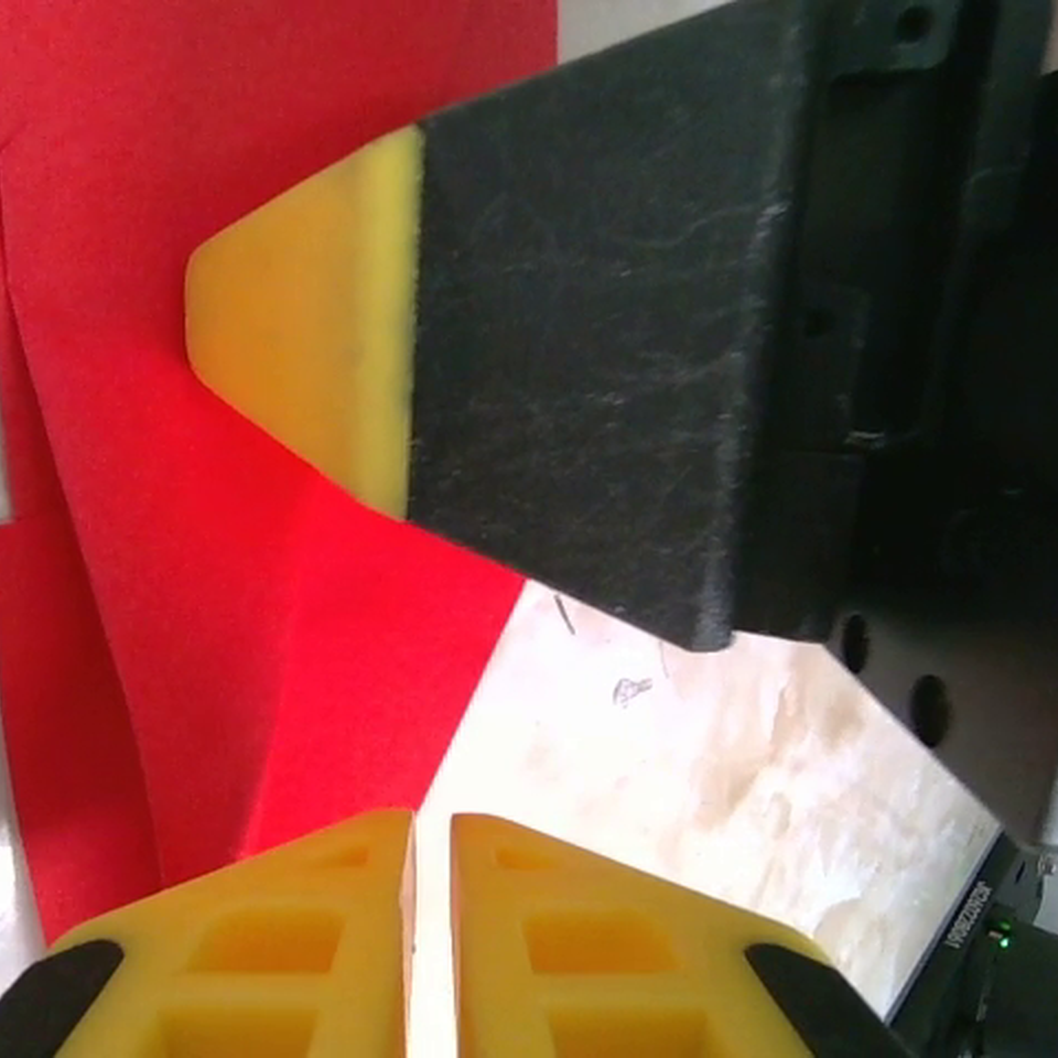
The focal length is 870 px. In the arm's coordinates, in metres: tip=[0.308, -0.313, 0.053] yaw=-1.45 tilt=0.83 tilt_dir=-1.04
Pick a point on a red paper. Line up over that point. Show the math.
Red paper: at (131, 126)
Spot straight below the gripper: (243, 751)
Gap right in the picture: about -0.014 m
Gap up in the picture: about 0.079 m
Picture right, in the arm's axes = (cos(yaw), sin(yaw)) = (cos(-1.45), sin(-1.45)) = (0.121, -0.993)
Picture up, in the arm's axes = (-sin(yaw), cos(yaw)) = (0.993, 0.121)
Move = gap right * picture right + gap up * picture up = -0.014 * (0.121, -0.993) + 0.079 * (0.993, 0.121) = (0.077, 0.023) m
Target = tip + move = (0.308, -0.313) + (0.077, 0.023) = (0.385, -0.290) m
Length of the move = sqrt(0.077^2 + 0.023^2) = 0.080 m
Lined up to begin with (within 0.02 m)? 0.080 >= 0.02, so no
